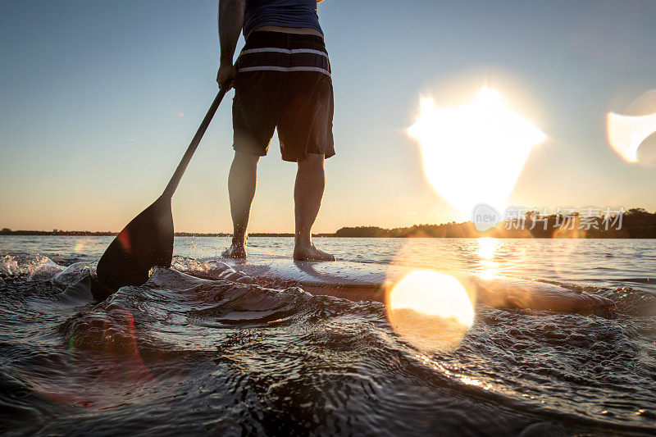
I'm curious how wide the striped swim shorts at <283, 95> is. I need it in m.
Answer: It measures about 0.389 metres.
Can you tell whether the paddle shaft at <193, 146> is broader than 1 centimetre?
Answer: yep
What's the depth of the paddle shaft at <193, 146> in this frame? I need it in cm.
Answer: That's 164.6 centimetres.
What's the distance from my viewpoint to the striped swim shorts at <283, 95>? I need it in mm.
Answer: About 1745 millimetres.
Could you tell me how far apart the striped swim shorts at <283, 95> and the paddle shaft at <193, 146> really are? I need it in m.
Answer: My estimate is 0.401 metres.
